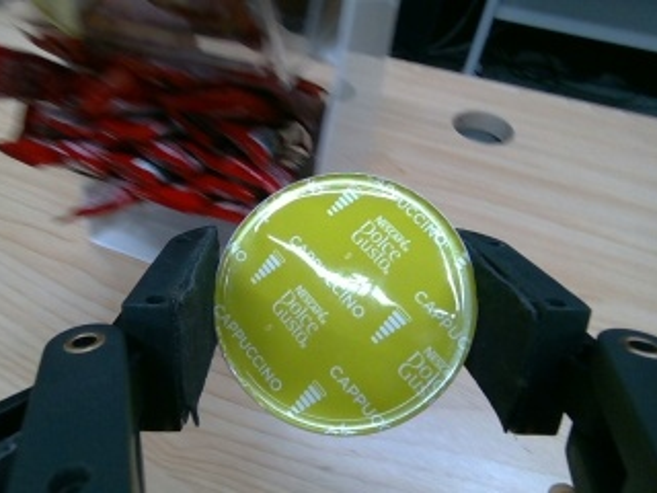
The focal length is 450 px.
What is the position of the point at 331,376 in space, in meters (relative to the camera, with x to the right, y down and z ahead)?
(0.000, 0.023, 0.080)

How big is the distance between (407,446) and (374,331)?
144 mm

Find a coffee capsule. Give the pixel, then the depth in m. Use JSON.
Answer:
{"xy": [345, 302], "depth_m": 0.081}

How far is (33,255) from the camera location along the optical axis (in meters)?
0.25

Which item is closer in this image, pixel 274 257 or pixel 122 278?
pixel 274 257

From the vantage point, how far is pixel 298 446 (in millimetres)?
196

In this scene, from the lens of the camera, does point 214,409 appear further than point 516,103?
No

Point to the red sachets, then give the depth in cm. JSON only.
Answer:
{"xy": [159, 114], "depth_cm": 16.9}

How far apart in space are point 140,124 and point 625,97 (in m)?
2.17

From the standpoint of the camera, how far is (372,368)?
8.0cm

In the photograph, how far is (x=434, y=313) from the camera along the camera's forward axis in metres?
0.08

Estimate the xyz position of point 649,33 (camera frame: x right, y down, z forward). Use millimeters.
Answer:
(1042, -693, 1528)

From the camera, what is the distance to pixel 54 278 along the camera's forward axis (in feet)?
0.80

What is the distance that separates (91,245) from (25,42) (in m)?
0.31

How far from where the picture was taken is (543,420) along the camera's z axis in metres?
0.07

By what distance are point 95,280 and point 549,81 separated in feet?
6.82

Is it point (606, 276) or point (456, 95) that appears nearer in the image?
point (606, 276)

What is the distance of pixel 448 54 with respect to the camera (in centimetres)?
185.0

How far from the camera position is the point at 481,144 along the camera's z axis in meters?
0.36
